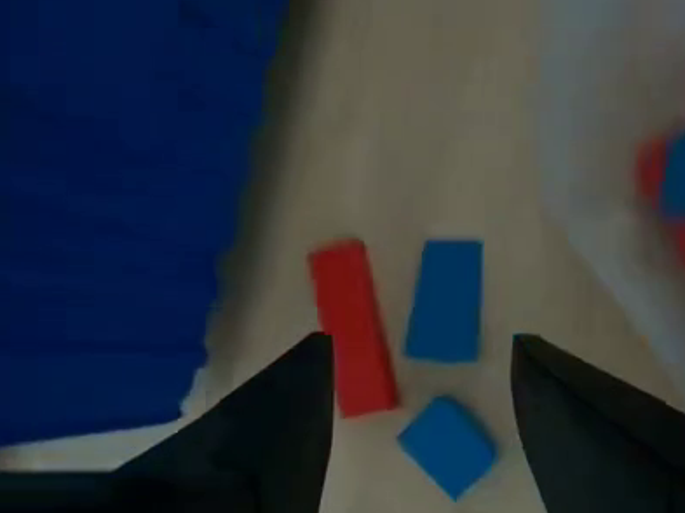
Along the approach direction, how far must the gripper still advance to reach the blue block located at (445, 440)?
11.7cm
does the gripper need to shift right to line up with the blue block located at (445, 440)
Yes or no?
yes
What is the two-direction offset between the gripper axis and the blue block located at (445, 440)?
right by 2.1cm, then down by 10.8cm
